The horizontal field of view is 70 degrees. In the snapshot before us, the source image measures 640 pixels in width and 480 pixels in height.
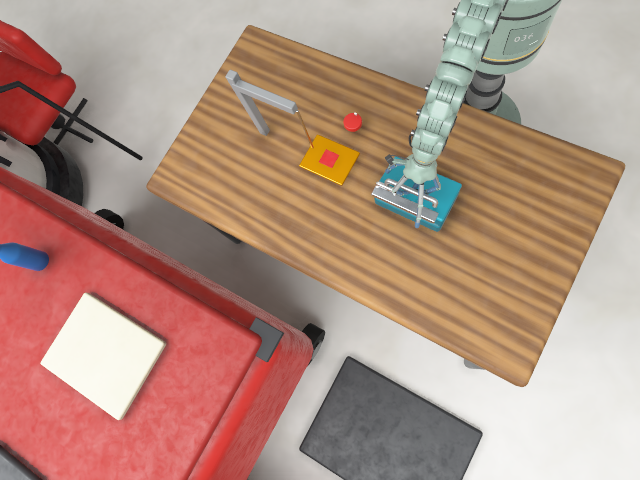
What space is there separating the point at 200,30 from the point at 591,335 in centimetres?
282.4

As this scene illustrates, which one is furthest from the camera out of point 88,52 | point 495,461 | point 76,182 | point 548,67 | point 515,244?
point 88,52

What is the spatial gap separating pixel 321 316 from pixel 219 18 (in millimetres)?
2026

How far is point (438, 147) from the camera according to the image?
1.127 meters

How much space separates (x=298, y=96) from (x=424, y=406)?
1.478 m

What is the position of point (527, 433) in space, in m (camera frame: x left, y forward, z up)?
(-0.925, 2.032, -0.862)

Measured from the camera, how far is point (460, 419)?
2.075 meters

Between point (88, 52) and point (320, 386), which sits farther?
point (88, 52)

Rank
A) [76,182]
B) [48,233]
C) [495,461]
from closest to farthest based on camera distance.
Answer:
[48,233]
[495,461]
[76,182]

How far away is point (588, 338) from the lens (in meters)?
2.089

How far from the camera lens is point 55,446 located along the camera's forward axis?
4.557 feet

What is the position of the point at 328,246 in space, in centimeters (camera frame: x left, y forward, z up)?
(-2.9, 156.0, -2.2)

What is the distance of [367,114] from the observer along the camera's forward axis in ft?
5.459

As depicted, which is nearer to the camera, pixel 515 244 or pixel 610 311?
pixel 515 244

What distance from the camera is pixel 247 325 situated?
56.96 inches

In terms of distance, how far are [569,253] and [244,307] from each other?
3.468 ft

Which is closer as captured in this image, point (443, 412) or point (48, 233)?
point (48, 233)

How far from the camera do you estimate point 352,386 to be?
2.184 metres

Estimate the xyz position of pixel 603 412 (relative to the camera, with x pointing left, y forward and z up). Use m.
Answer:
(-1.245, 2.003, -0.758)

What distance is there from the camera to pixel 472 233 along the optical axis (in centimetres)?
148.7

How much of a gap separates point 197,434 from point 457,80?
1.178 metres

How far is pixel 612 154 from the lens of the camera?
89.93 inches

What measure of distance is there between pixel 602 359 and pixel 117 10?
139.61 inches
